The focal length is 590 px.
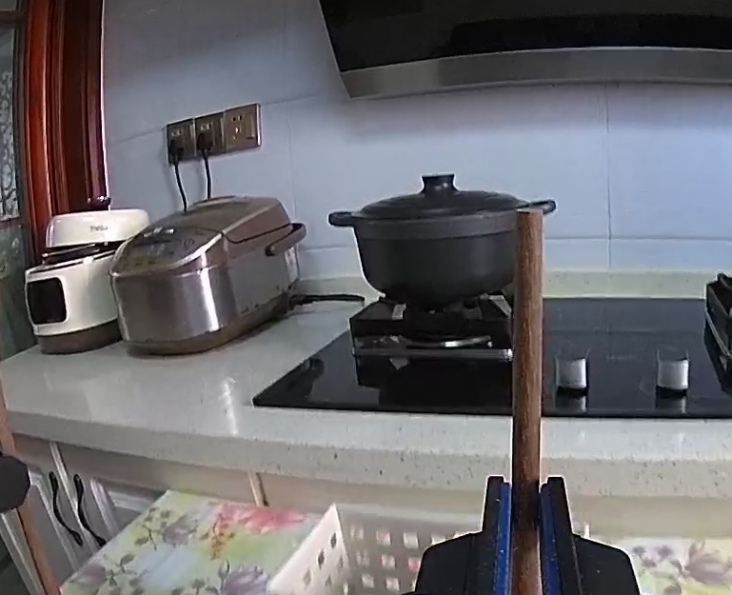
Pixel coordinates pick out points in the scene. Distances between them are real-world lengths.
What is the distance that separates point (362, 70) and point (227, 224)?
0.34 meters

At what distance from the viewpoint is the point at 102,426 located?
2.216ft

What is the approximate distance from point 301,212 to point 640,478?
2.941 feet

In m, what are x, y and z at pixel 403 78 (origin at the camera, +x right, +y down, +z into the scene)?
(0.047, -0.366, 0.941)

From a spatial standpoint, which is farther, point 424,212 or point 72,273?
point 72,273

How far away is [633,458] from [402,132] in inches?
30.98

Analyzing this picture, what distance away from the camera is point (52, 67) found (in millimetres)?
1281

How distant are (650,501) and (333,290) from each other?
807mm

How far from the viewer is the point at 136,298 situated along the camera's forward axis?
880 millimetres

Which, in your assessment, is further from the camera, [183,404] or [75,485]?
[75,485]

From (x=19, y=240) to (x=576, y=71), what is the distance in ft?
4.68

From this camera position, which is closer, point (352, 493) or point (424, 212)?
point (352, 493)

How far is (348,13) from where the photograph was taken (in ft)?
2.89

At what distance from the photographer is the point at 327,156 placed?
113.3 cm

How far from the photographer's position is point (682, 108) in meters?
0.85

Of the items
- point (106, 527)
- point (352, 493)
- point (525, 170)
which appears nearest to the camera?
point (352, 493)

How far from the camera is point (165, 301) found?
34.13 inches

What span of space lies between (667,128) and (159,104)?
42.68 inches

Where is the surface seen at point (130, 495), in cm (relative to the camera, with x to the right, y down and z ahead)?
(-33.5, 25.4, 73.0)

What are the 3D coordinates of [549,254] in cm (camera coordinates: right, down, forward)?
(32.3, -7.9, 100.7)

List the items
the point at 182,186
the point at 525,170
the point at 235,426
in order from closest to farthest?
1. the point at 235,426
2. the point at 525,170
3. the point at 182,186

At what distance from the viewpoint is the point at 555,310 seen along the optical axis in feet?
2.85

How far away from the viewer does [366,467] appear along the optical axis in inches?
20.58
